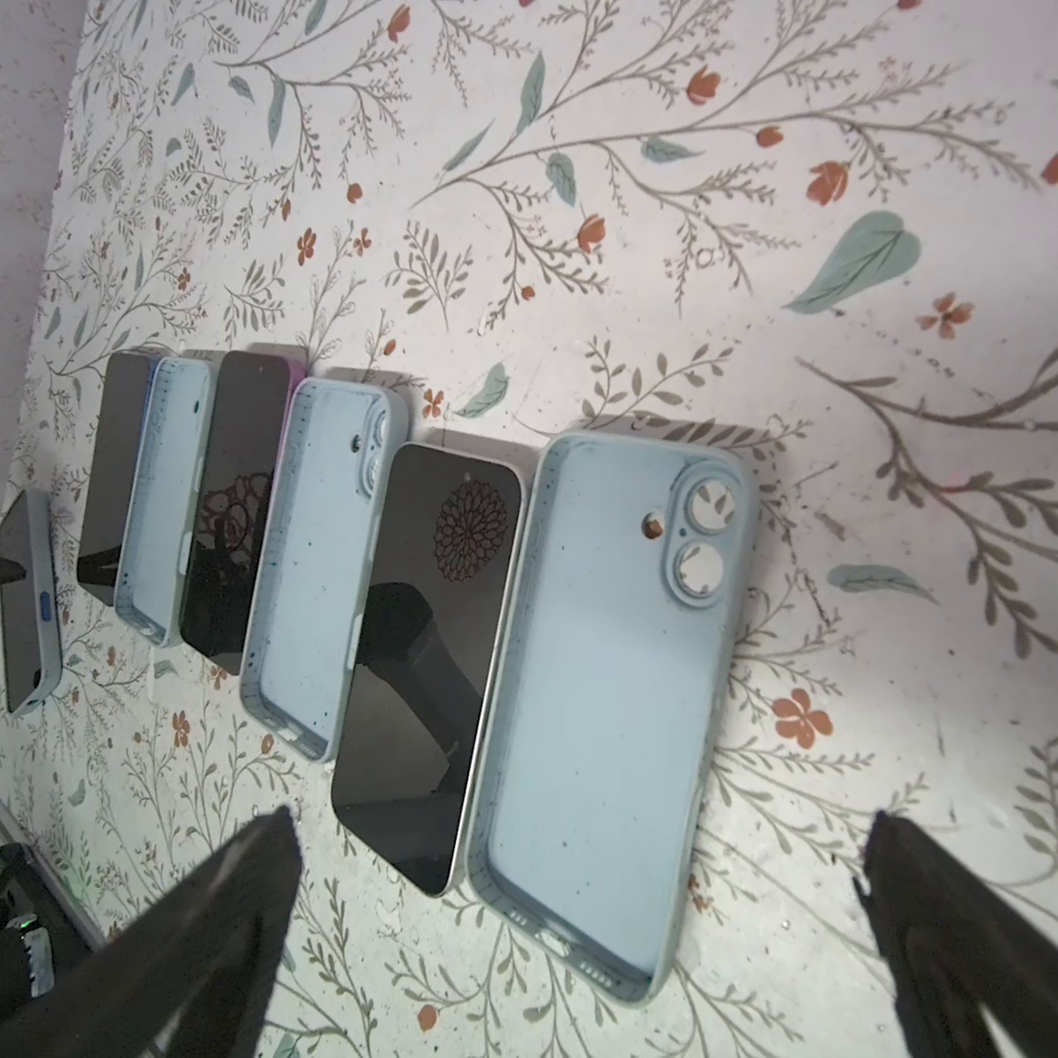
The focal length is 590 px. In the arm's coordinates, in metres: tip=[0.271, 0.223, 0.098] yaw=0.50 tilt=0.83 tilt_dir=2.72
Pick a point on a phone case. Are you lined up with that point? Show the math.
Phone case: pixel (617, 655)
Spot straight below the gripper: (746, 751)
Gap right in the picture: about -0.039 m
Gap up in the picture: about 0.024 m
Picture right, in the arm's axes = (cos(yaw), sin(yaw)) = (cos(0.50), sin(0.50)) = (0.878, 0.479)
Picture up, in the arm's axes = (-sin(yaw), cos(yaw)) = (-0.479, 0.878)
Move = gap right * picture right + gap up * picture up = -0.039 * (0.878, 0.479) + 0.024 * (-0.479, 0.878) = (-0.046, 0.002) m
New position = tip + move = (0.271, 0.223) + (-0.046, 0.002) = (0.225, 0.225) m
Length of the move = sqrt((-0.046)^2 + 0.002^2) = 0.046 m
Lined up (within 0.02 m)? 0.046 >= 0.02, so no
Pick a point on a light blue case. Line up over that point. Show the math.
Light blue case: pixel (346, 420)
Spot straight below the gripper: (746, 751)
Gap right in the picture: about -0.173 m
Gap up in the picture: about 0.117 m
Picture right, in the arm's axes = (cos(yaw), sin(yaw)) = (cos(0.50), sin(0.50)) = (0.878, 0.479)
Picture up, in the arm's axes = (-sin(yaw), cos(yaw)) = (-0.479, 0.878)
Move = gap right * picture right + gap up * picture up = -0.173 * (0.878, 0.479) + 0.117 * (-0.479, 0.878) = (-0.208, 0.020) m
New position = tip + move = (0.271, 0.223) + (-0.208, 0.020) = (0.063, 0.243) m
Length of the move = sqrt((-0.208)^2 + 0.020^2) = 0.209 m
Lined up before the move (within 0.02 m)? 0.209 >= 0.02, so no
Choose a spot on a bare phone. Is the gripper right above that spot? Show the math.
Bare phone: pixel (252, 383)
Spot straight below the gripper: (746, 751)
Gap right in the picture: about -0.235 m
Gap up in the picture: about 0.144 m
Picture right, in the arm's axes = (cos(yaw), sin(yaw)) = (cos(0.50), sin(0.50)) = (0.878, 0.479)
Picture up, in the arm's axes = (-sin(yaw), cos(yaw)) = (-0.479, 0.878)
Move = gap right * picture right + gap up * picture up = -0.235 * (0.878, 0.479) + 0.144 * (-0.479, 0.878) = (-0.275, 0.014) m
New position = tip + move = (0.271, 0.223) + (-0.275, 0.014) = (-0.004, 0.237) m
Length of the move = sqrt((-0.275)^2 + 0.014^2) = 0.275 m
Lined up (within 0.02 m)? 0.275 >= 0.02, so no
